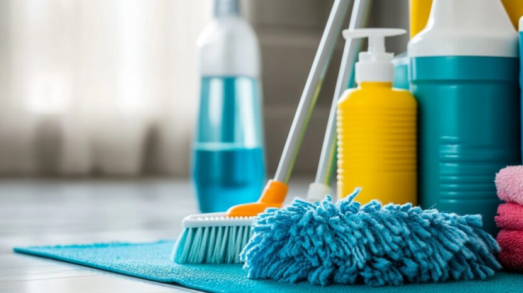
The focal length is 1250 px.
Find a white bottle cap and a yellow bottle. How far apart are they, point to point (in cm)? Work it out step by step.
White bottle cap: pixel (374, 55), depth ≈ 127.7 cm
Yellow bottle: pixel (377, 129), depth ≈ 126.7 cm
Offset across the image ≈ 7.6 cm
Depth offset = 127.7 - 126.7 = 1.0 cm
Distance = √(offset across the image² + depth offset²) = √(7.6² + 1.0²) = 7.7 cm
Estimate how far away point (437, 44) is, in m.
1.269
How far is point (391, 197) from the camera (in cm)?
127.2
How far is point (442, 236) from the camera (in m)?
1.143
